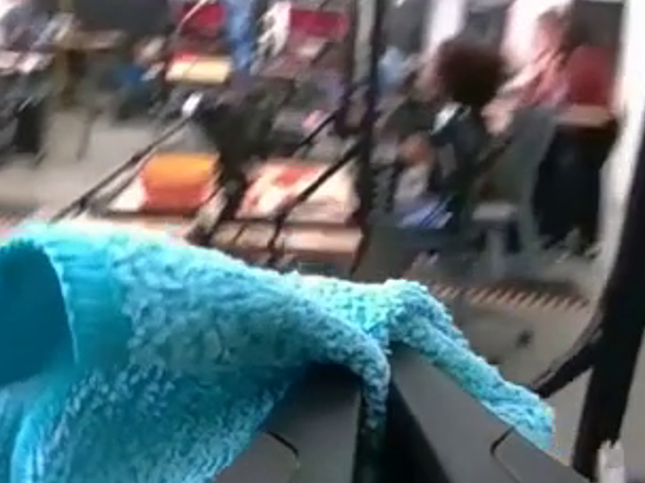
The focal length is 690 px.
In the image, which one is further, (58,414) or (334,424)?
(58,414)

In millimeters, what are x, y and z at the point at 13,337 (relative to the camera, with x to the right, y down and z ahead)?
(-50, 16, 110)

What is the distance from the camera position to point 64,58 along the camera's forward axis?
5.409 m

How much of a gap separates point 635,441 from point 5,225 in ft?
13.235

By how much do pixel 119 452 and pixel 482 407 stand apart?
51 mm

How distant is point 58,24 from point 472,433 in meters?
5.900

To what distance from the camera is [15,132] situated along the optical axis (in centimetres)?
554.8

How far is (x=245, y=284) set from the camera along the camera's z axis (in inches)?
3.81

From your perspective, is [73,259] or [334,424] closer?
[334,424]

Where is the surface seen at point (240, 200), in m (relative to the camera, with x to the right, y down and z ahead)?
(-0.241, -0.120, 2.018)

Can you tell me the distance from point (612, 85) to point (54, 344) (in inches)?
160.51

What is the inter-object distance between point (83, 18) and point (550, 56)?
11.657 feet

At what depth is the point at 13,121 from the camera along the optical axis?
217.53 inches

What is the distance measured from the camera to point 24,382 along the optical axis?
0.363 feet

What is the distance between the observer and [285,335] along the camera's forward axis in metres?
0.095

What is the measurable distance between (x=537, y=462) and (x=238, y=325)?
44 millimetres

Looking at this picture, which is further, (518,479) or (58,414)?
(58,414)

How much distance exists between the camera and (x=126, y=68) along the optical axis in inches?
212.04

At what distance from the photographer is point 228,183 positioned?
2.041m

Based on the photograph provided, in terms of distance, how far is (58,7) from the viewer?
208.14 inches

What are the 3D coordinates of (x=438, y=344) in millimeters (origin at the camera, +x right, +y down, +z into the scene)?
(18, 16, 106)
